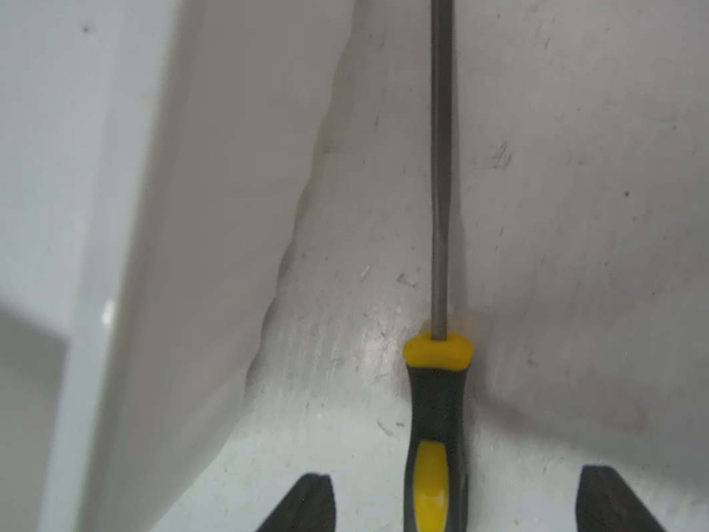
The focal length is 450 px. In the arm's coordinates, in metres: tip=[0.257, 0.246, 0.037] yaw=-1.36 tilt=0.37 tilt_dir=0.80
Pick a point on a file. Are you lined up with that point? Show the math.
File: at (437, 417)
Spot straight below the gripper: (424, 434)
Gap right in the image ≈ 0.003 m
Gap up in the image ≈ 0.003 m
Image right, in the arm's axes = (cos(yaw), sin(yaw)) = (cos(-1.36), sin(-1.36)) = (0.209, -0.978)
Image up, in the arm's axes = (-sin(yaw), cos(yaw)) = (0.978, 0.209)
Move = gap right · image right + gap up · image up = 0.003 · (0.209, -0.978) + 0.003 · (0.978, 0.209) = (0.004, -0.002) m
Target = tip + move = (0.257, 0.246) + (0.004, -0.002) = (0.261, 0.244) m
Distance to move = √(0.004² + (-0.002)²) = 0.004 m
Lined up (within 0.02 m)? 0.004 < 0.02, so yes
